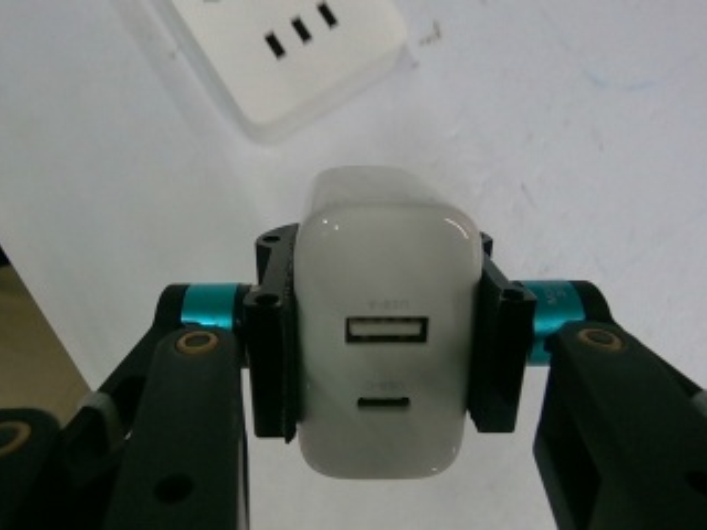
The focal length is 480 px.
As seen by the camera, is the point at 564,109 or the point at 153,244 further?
the point at 564,109

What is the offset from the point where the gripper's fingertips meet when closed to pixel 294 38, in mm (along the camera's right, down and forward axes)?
(-28, -109, 102)

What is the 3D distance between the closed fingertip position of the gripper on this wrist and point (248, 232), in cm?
13.6

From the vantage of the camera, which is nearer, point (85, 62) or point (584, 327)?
point (584, 327)

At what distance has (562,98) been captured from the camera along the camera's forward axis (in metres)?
0.26

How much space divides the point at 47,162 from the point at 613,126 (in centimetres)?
29.1

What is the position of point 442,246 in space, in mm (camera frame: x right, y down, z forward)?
(15, -3, 84)

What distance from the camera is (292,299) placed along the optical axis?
0.09 metres

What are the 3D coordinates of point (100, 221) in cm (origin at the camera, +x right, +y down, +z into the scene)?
(-12.4, -2.1, 22.7)

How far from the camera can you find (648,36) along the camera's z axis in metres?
0.27

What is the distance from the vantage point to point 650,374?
0.07 metres

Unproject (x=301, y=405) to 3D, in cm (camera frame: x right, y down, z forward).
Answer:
(-1.0, 2.7, 9.2)

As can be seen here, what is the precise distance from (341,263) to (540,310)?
0.122 ft

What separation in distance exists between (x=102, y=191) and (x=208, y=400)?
0.20 meters

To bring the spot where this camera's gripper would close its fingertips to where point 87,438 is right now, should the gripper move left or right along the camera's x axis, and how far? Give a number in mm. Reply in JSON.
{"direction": "left", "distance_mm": 38}

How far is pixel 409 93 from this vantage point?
0.25 metres

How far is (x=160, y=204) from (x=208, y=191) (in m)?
0.03

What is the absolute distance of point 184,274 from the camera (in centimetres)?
23.0

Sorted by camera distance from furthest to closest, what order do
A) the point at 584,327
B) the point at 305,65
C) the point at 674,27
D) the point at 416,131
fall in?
the point at 674,27
the point at 416,131
the point at 305,65
the point at 584,327

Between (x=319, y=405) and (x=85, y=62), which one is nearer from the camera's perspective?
(x=319, y=405)

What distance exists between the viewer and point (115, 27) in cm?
23.2

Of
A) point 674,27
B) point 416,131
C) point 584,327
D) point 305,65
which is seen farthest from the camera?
point 674,27

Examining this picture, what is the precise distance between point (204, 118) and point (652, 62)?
240mm

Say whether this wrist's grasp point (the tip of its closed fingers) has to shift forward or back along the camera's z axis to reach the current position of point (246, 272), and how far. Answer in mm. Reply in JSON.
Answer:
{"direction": "forward", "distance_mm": 121}

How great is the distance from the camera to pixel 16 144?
223mm

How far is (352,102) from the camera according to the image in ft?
0.81

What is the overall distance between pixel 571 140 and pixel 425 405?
0.707 ft
